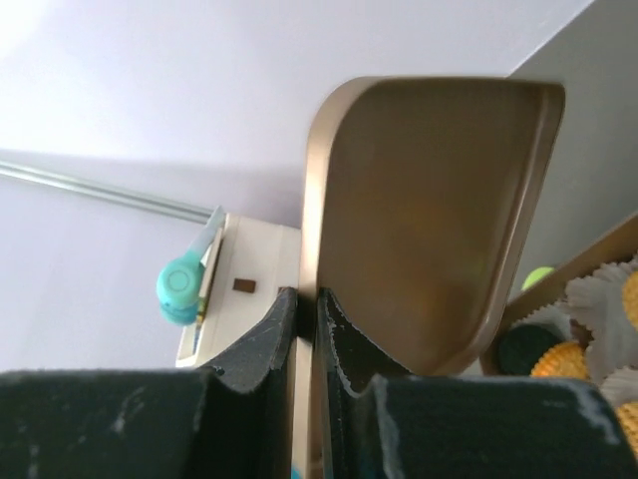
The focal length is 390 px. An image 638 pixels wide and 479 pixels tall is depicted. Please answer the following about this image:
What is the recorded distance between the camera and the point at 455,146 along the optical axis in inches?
6.53

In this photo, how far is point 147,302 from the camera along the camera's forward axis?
0.84 m

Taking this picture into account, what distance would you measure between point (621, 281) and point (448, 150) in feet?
0.51

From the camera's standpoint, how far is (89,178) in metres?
0.85

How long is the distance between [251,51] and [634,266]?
42.4 cm

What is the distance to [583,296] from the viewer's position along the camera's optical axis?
0.813 ft

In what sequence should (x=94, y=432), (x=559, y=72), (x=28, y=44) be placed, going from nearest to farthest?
1. (x=94, y=432)
2. (x=559, y=72)
3. (x=28, y=44)

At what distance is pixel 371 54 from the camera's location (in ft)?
1.44

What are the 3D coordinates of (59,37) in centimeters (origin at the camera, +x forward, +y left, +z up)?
(47.6, 32.0, 25.3)

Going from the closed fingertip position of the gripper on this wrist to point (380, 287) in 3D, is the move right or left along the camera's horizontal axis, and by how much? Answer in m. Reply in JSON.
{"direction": "right", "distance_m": 0.031}

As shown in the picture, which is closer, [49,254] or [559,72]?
[559,72]

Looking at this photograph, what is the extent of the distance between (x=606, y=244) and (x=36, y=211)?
3.214 ft

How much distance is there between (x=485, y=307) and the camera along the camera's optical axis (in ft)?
0.73

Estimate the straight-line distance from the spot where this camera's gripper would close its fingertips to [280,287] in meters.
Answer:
0.54

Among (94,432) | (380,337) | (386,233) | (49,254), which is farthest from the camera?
(49,254)

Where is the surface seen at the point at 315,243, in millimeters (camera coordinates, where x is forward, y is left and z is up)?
(127, 1, 0)

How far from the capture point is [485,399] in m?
0.03

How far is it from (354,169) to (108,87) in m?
0.55

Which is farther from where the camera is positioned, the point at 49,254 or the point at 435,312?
the point at 49,254

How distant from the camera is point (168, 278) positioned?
24.66 inches

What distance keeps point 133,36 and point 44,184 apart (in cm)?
55.3

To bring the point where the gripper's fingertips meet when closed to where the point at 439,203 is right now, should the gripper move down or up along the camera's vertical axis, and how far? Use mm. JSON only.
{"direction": "up", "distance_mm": 38}

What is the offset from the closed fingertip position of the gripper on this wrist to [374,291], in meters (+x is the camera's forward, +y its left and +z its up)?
(0.025, -0.028, -0.002)

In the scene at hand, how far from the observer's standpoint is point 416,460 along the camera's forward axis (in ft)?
0.10

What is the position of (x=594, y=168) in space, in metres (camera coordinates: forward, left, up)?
(0.303, -0.216, 0.059)

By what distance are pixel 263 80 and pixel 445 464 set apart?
527 millimetres

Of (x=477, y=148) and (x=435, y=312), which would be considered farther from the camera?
(x=435, y=312)
